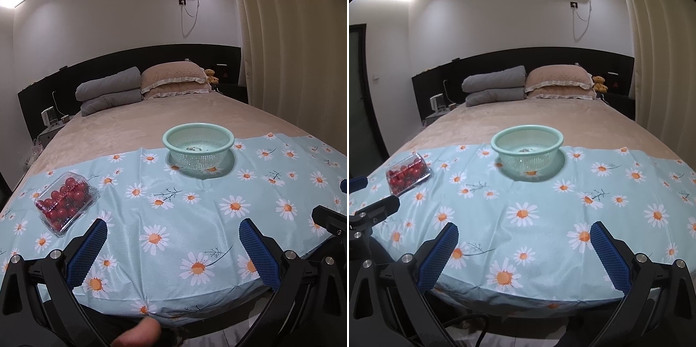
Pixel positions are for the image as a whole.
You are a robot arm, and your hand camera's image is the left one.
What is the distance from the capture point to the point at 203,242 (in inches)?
11.06

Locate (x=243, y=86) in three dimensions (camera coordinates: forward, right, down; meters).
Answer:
(1.657, 0.850, -1.047)

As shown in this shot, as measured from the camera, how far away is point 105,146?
2.124ft

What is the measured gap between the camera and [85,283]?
0.225m

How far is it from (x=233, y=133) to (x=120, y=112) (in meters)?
0.838

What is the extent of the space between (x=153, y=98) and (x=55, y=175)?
3.984ft

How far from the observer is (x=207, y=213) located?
33.0cm

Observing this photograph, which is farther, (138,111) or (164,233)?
(138,111)

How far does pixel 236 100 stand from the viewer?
116.8 cm

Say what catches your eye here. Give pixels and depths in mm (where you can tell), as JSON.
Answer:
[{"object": "mint-green perforated basket", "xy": [198, 149]}, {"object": "daisy-print cloth", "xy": [173, 214], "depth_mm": 338}]

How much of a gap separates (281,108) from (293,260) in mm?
1673

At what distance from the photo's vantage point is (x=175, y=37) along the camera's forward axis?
1.457 metres

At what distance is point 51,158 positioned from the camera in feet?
2.157

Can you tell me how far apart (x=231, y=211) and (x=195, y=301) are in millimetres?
193

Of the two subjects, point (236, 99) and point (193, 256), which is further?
point (236, 99)

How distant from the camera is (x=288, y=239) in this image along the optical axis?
0.256 m

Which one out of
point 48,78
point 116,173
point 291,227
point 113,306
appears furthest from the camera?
point 48,78

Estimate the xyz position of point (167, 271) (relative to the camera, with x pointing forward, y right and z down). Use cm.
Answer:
(25.0, -1.1, 17.0)
